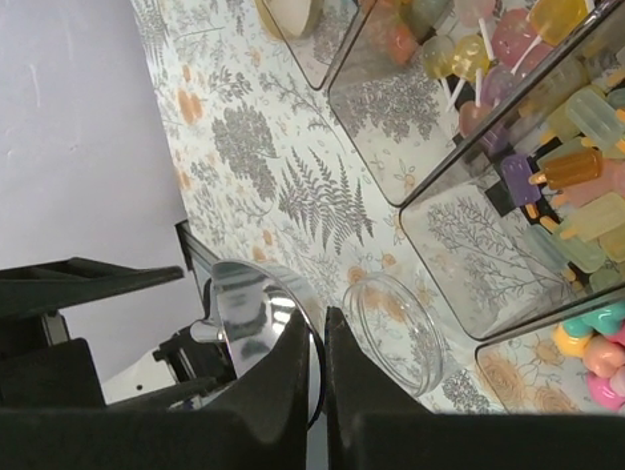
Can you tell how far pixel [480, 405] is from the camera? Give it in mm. 372
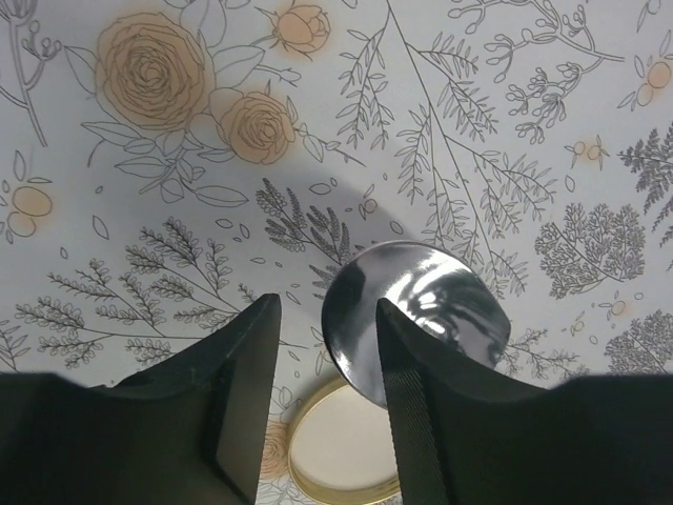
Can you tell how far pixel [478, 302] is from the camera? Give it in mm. 143
